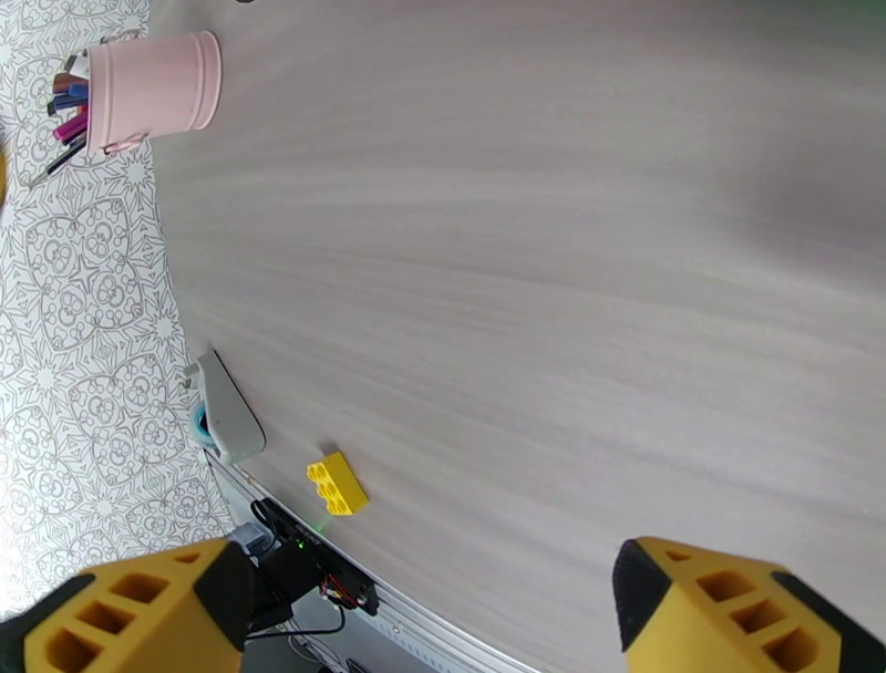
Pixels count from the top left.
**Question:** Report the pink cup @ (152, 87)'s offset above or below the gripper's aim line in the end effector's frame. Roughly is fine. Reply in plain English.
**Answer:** The TCP, moving up or down in the tool frame to center on the pink cup @ (152, 87), needs to go 136 millimeters up.

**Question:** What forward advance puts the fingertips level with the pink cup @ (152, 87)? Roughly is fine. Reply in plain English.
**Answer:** The fingertips would draw level with the pink cup @ (152, 87) after a forward move of 251 millimeters.

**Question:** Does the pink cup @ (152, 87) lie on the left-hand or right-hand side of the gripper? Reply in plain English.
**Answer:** In the photo, the pink cup @ (152, 87) is found to the left of the gripper.

